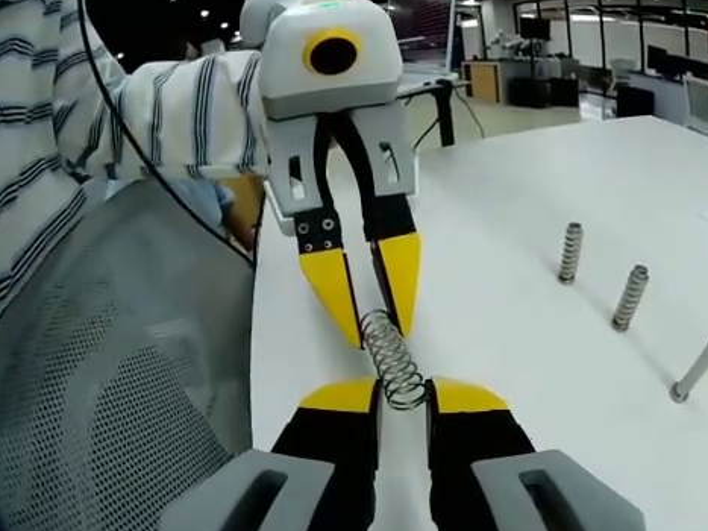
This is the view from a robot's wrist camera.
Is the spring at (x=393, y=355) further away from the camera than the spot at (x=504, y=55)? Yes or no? no
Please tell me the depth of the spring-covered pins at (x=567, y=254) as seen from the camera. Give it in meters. 0.225 meters
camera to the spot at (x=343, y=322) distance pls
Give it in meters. 0.142 meters
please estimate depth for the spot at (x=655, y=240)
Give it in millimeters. 239 millimeters
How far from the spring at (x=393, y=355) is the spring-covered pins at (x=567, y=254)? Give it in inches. 7.5 inches
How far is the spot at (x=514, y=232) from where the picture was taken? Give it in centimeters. 31.9 centimeters
